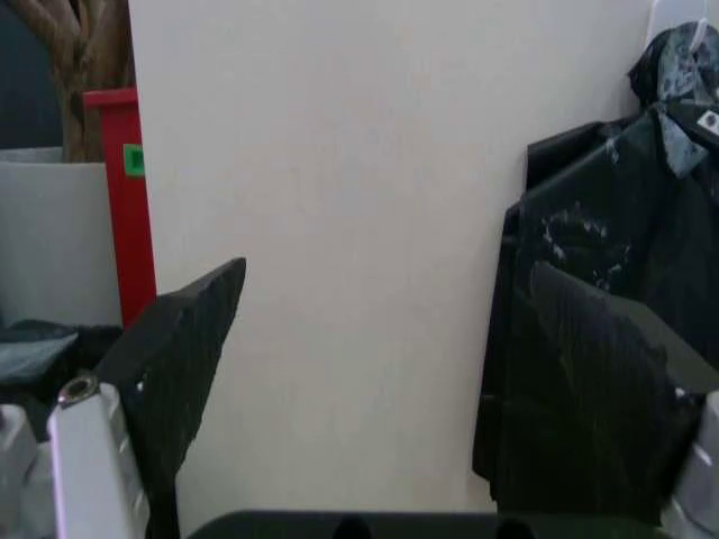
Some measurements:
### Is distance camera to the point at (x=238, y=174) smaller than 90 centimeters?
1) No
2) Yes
2) Yes

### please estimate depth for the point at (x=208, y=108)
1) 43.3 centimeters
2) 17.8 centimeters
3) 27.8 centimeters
1) 43.3 centimeters

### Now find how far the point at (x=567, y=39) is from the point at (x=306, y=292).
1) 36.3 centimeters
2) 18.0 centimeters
1) 36.3 centimeters

